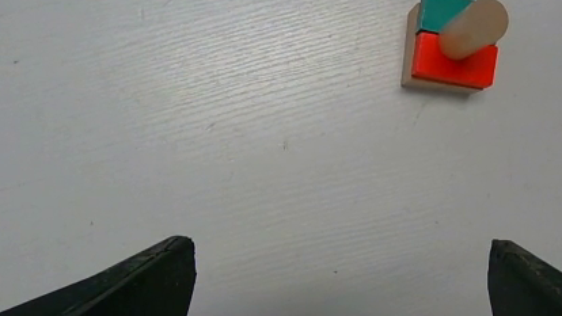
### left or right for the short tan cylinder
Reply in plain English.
That's right.

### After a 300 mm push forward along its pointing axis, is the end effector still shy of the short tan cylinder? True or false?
false

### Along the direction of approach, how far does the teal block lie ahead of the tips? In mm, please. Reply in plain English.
Approx. 210 mm.

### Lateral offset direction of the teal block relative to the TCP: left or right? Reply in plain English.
The teal block? right.

